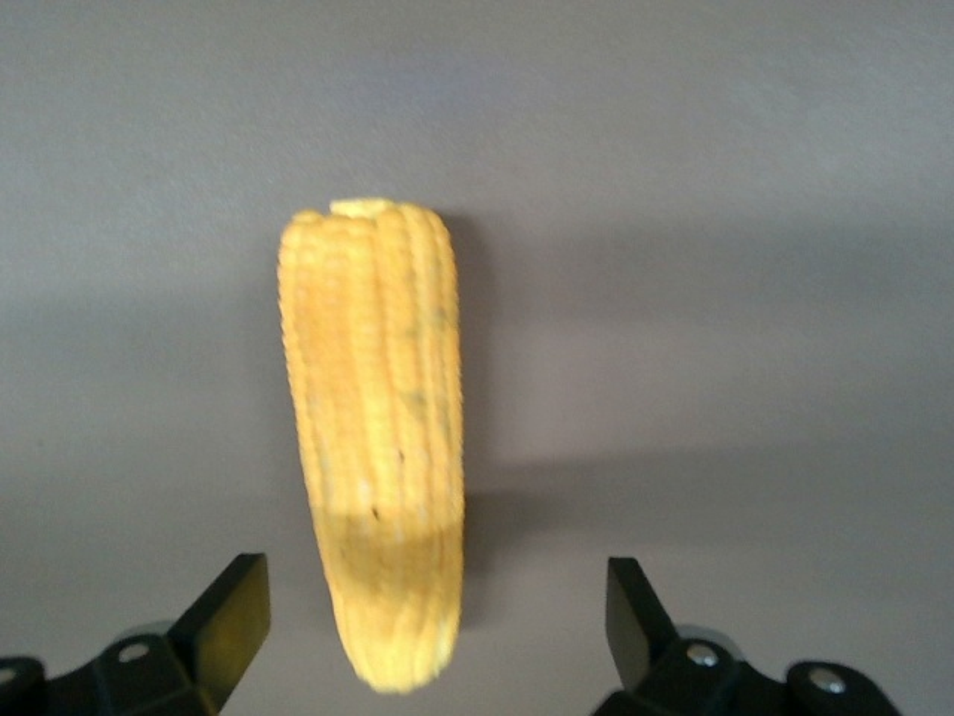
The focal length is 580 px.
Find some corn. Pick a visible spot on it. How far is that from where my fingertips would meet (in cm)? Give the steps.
Where the fingertips would meet: pixel (442, 570), depth ≈ 16.4 cm
Corn: pixel (382, 476), depth ≈ 15.8 cm
Ahead = object depth - fingertip depth = 15.8 - 16.4 = -0.6 cm
Right of the fingertips ≈ -1.6 cm
Down from the fingertips ≈ -2.8 cm
Straight-line distance = √(ahead² + right² + down²) = √((-0.6)² + (-1.6)² + (-2.8)²) = 3.3 cm
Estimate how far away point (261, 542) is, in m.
0.219
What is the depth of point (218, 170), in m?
0.186
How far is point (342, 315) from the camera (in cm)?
14.5
